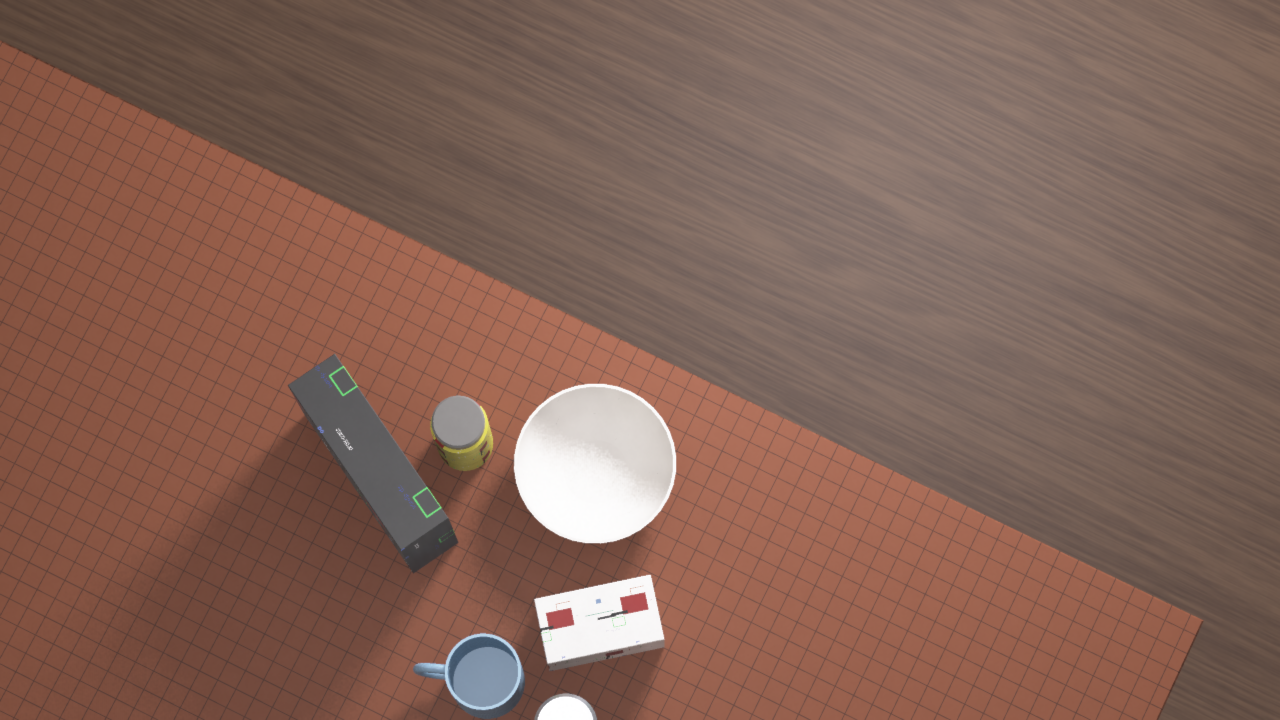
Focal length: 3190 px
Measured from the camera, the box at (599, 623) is 3.36 metres away.
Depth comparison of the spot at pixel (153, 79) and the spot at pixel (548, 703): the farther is the spot at pixel (153, 79).
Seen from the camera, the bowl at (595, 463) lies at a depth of 3.46 metres.
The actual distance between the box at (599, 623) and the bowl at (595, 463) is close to 0.19 metres.
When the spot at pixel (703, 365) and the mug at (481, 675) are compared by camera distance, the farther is the spot at pixel (703, 365).
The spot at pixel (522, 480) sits 3.41 metres from the camera.
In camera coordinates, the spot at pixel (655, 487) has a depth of 3.43 metres.
